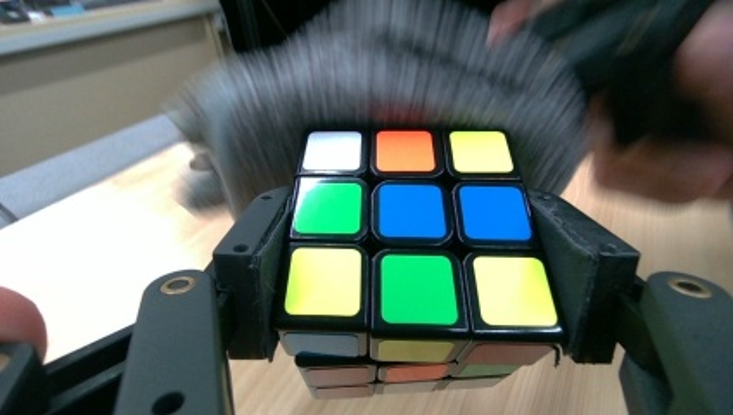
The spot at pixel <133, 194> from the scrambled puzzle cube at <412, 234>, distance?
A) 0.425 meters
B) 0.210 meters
A) 0.425 meters
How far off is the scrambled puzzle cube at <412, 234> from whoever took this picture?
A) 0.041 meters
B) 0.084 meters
B) 0.084 meters
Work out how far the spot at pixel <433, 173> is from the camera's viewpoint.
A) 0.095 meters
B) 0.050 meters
A) 0.095 meters
